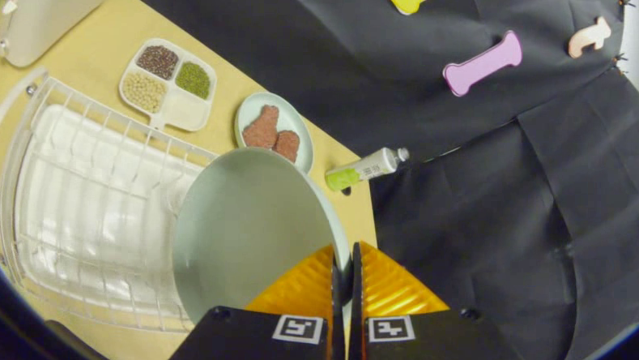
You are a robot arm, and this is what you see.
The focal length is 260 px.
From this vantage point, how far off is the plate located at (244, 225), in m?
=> 0.207 meters
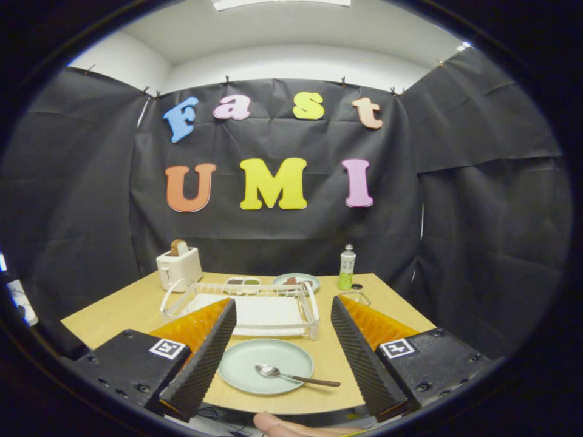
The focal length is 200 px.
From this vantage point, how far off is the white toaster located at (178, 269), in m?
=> 0.634 meters
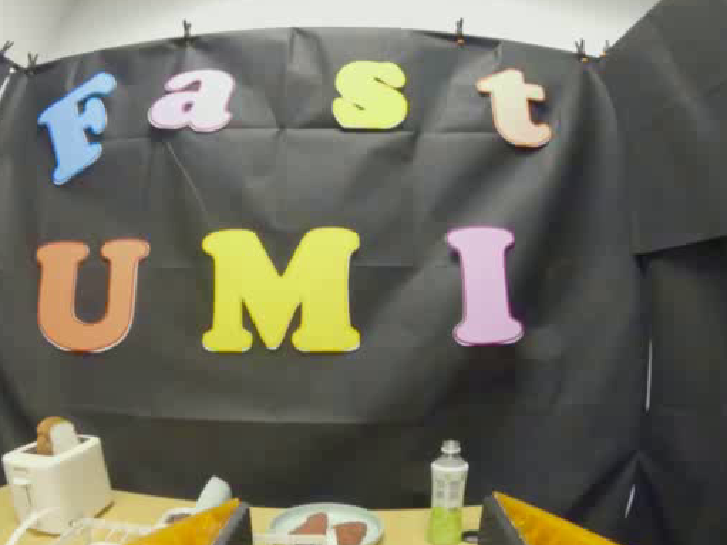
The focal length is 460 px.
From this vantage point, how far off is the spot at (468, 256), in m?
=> 0.997 meters
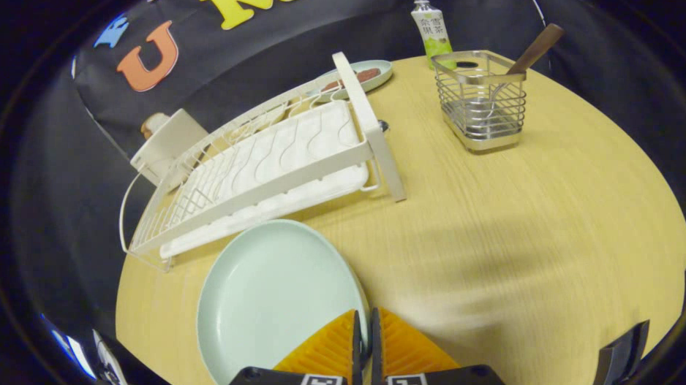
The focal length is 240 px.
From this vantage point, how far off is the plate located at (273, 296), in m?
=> 0.186 meters
